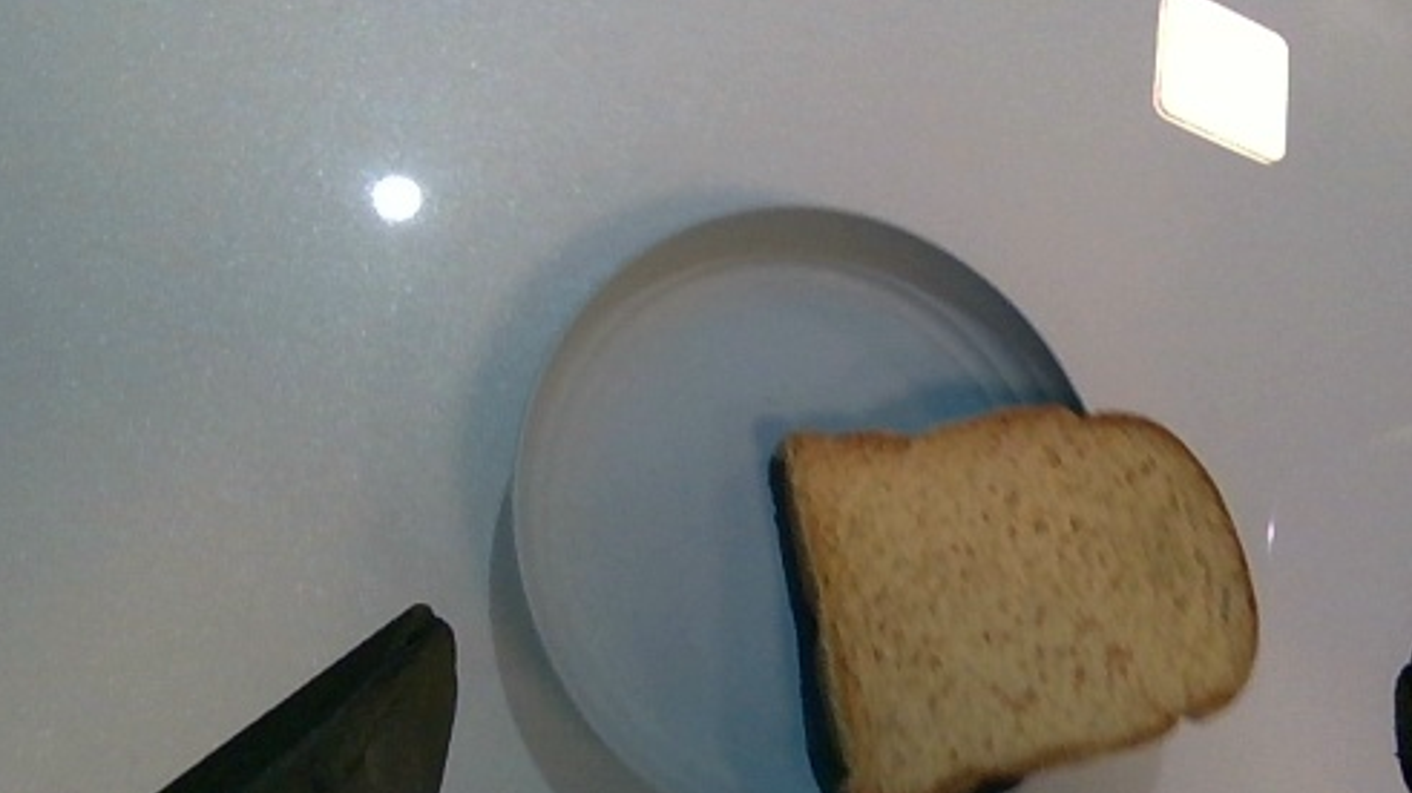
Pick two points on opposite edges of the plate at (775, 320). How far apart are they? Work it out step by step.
True size ≈ 19.2 cm
Edge pixels: (627, 764), (886, 225)
Size in pixels = √((886 - 627)² + (764 - 225)²) = 598 px
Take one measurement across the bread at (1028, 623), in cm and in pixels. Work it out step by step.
True size ≈ 10.6 cm
Edge pixels: (993, 416), (1052, 762)
Size in pixels = √((1052 - 993)² + (762 - 416)²) = 351 px
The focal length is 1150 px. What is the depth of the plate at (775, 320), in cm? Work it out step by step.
Distance = focal length · true size / size in pixels = 1150 · 19.2 / 598 = 36.9 cm
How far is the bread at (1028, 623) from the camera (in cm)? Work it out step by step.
Distance = focal length · true size / size in pixels = 1150 · 10.6 / 351 = 34.7 cm
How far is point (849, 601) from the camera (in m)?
0.334
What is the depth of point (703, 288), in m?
0.373
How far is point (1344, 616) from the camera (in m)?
0.444
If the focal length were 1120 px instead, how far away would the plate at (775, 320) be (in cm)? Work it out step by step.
Distance = focal length · true size / size in pixels = 1120 · 19.2 / 598 = 36.0 cm
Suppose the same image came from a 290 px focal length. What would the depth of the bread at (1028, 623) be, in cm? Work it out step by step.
Distance = focal length · true size / size in pixels = 290 · 10.6 / 351 = 8.8 cm
